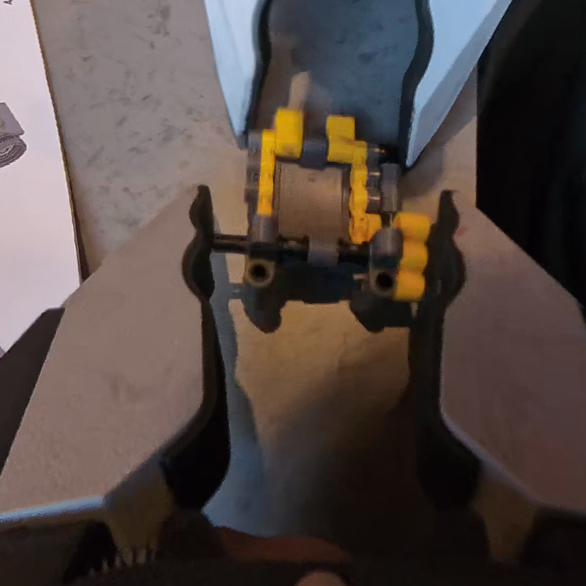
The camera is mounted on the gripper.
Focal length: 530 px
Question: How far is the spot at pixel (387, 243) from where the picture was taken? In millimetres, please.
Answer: 129 mm

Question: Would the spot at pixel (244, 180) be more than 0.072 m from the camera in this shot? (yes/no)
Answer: Yes

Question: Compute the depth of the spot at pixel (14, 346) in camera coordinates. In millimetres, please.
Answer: 88 mm

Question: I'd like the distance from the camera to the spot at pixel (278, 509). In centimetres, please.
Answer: 15.1 cm

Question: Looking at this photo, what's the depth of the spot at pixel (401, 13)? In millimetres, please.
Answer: 173 mm

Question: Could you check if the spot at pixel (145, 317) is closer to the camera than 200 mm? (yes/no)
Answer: Yes

